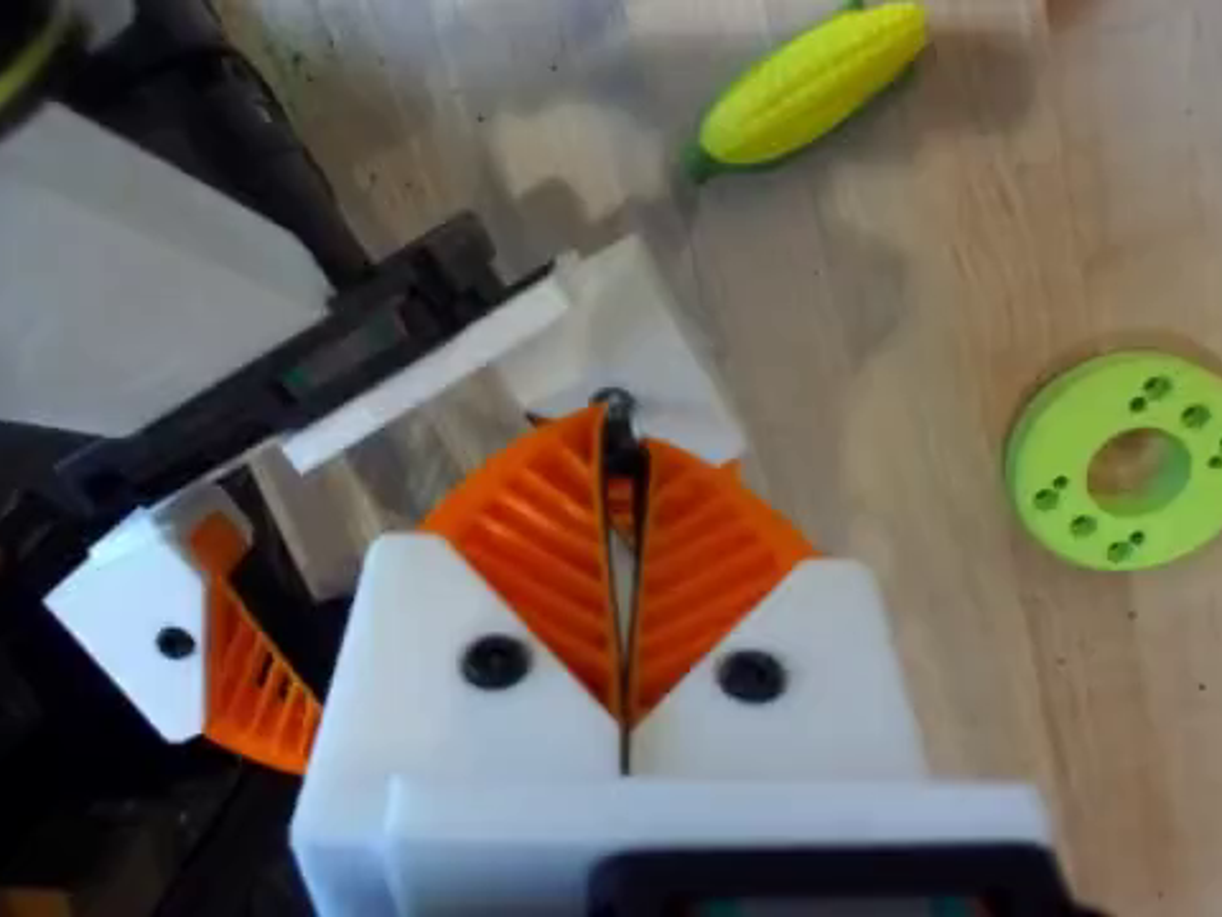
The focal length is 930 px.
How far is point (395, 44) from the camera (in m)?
0.350
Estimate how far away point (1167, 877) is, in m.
0.449
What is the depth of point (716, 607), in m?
0.159
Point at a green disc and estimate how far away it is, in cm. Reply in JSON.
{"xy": [1139, 403], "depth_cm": 35.4}
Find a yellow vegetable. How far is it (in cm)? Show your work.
Position in the image: (805, 87)
Opposite edges: (779, 48), (831, 127)
Size in pixels = √((831 - 779)² + (127 - 48)²) = 95 px
Physical size ≈ 3.2 cm
Depth = focal length × physical size / size in pixels = 930 × 3.2 / 95 = 31.3 cm
